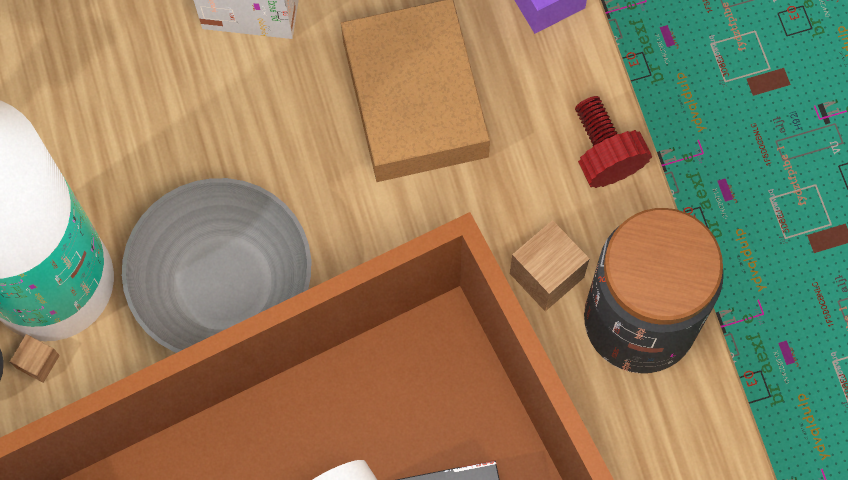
camera range to point (472, 405) - 122 cm.
d(the block at (548, 265), the bowl at (212, 260)) - 23 cm.
3D dist point (441, 163) to the jar at (653, 290) - 22 cm.
the bowl at (212, 260) z-depth - 125 cm.
far object the jar at (653, 290) vs point (94, 165) - Point (94, 165).
point (271, 319) or point (170, 33) farther away - Point (170, 33).
depth at the bolt at (609, 147) - 123 cm.
